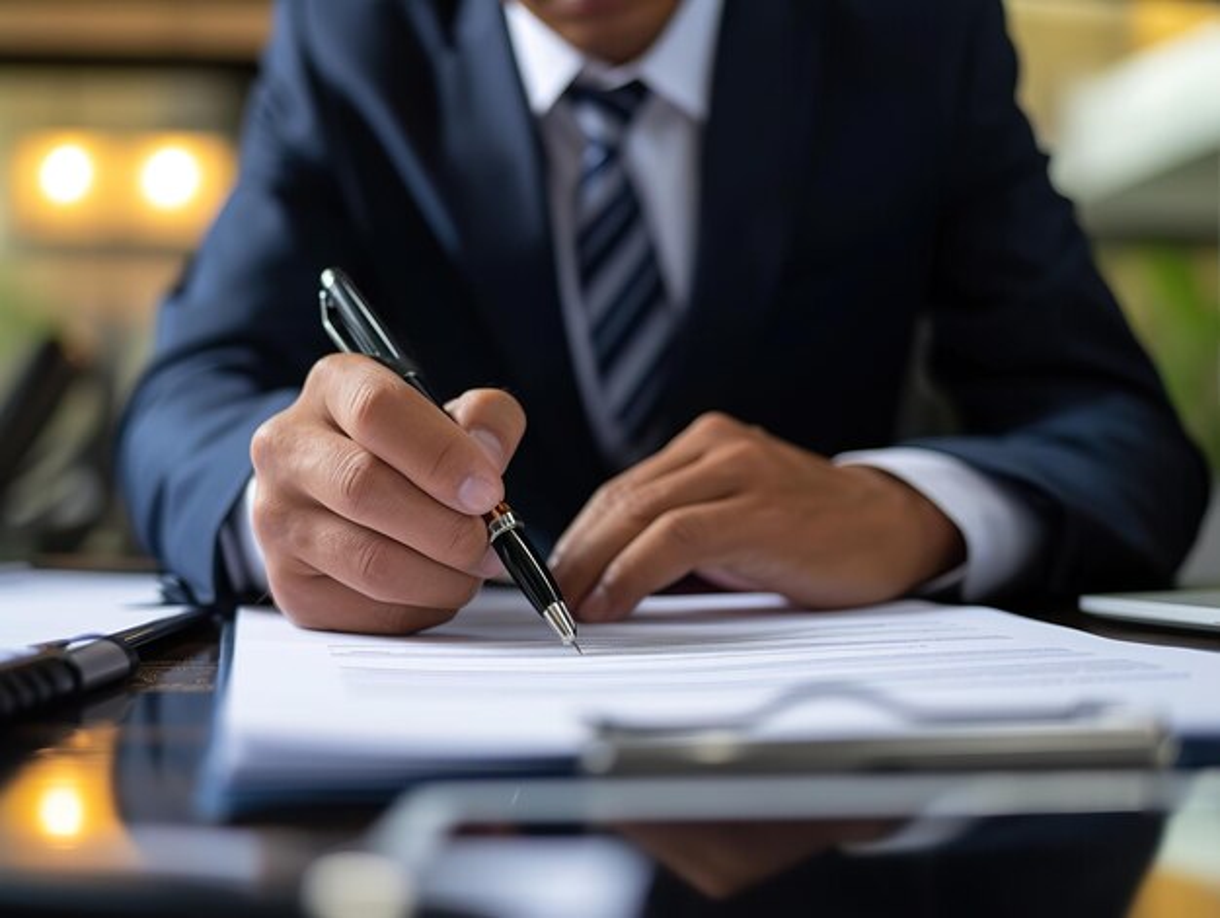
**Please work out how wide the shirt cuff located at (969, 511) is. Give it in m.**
0.064 m

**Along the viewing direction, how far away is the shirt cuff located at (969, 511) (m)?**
0.767 m

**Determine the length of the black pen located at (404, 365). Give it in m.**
0.140 m

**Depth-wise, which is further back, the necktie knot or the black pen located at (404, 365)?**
the necktie knot

